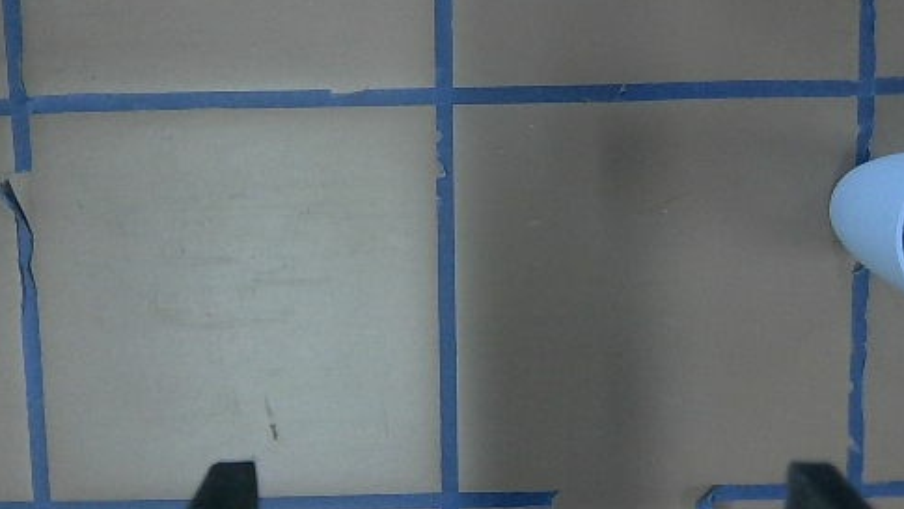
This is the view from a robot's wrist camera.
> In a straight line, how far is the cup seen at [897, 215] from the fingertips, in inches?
About 12.8 inches.
